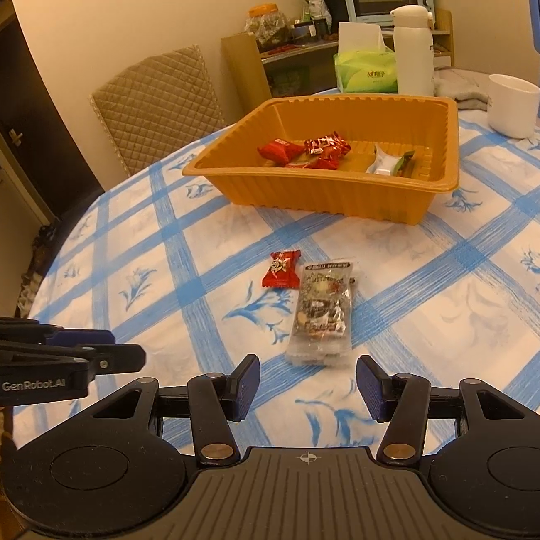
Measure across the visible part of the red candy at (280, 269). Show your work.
Physical span ≈ 3.1 cm
Edges: (280, 288), (282, 251)
Span in pixels = √((282 − 280)² + (288 − 251)²) = 37 px
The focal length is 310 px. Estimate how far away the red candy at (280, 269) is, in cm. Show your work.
Depth = focal length × physical span / span in pixels = 310 × 3.1 / 37 = 26.0 cm
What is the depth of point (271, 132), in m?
0.41
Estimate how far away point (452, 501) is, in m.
0.04
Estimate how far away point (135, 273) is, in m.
0.32
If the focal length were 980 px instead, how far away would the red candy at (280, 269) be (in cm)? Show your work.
Depth = focal length × physical span / span in pixels = 980 × 3.1 / 37 = 82.1 cm
